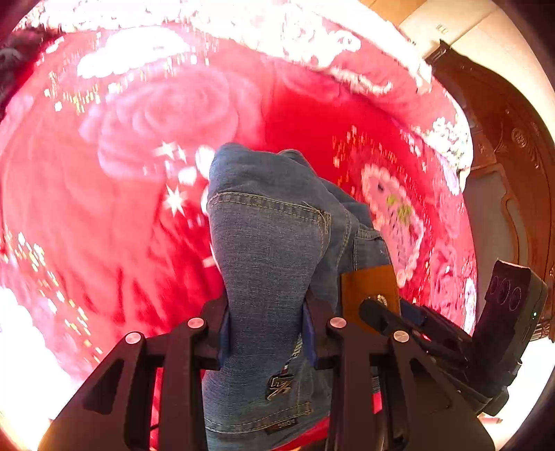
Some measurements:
Q: Compared with point <413, 175>, is point <179, 214> farther from the camera? Yes or no?
A: No.
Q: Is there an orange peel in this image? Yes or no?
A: No.
Q: What's the depth of the red rose-printed blanket at <121, 208> in this frame? Answer in centimetres.
A: 18 centimeters.
Q: Is point <420, 209> more remote from the camera than point <257, 120>? Yes or no?
A: Yes.
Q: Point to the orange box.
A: This photo doesn't show any orange box.
